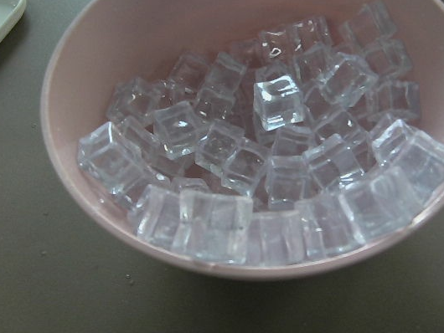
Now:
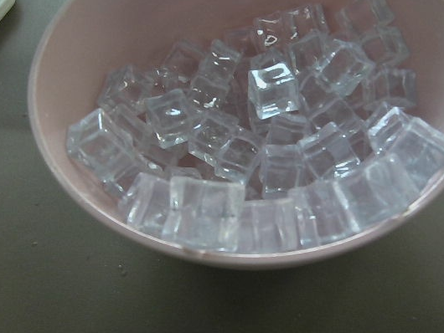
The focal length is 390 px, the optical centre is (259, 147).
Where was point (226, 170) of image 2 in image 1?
[232, 180]
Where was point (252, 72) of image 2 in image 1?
[258, 84]
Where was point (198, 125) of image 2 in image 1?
[205, 137]
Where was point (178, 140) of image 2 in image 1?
[185, 151]
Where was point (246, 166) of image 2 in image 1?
[252, 177]
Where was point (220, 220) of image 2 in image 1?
[229, 232]
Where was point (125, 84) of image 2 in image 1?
[133, 96]
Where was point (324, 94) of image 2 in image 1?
[329, 105]
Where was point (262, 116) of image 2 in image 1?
[268, 128]
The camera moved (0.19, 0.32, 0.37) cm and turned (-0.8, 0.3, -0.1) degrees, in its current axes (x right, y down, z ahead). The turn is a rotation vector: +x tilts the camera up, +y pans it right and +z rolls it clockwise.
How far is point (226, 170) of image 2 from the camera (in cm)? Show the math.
Match in image 1: (232, 180)
Lens distortion: small
Without the rotation = (232, 180) rotated by (0.8, -0.3, 0.1) degrees = (230, 174)
Disparity in x = 230 − 226 = 4 px, too small to triangulate
Depth by eye ≈ 21.9 cm
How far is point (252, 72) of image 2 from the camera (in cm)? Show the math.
Match in image 1: (258, 84)
Lens distortion: small
Without the rotation = (258, 84) rotated by (0.8, -0.3, 0.1) degrees = (256, 78)
Disparity in y = 78 − 72 = 6 px, too small to triangulate
Depth by eye ≈ 22.7 cm
